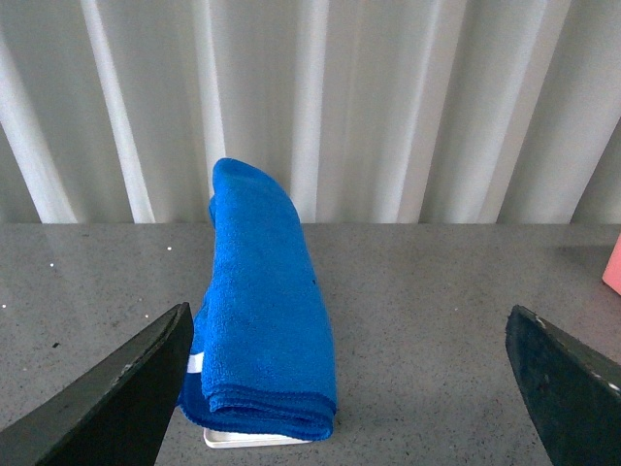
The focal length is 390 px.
1. would the towel be more than 27 cm across
A: No
B: Yes
A
2. Longest side of the towel — how long?
A: 27.8 cm
B: 40.5 cm
A
3. depth of the towel
A: 32.2 cm
B: 52.5 cm
A
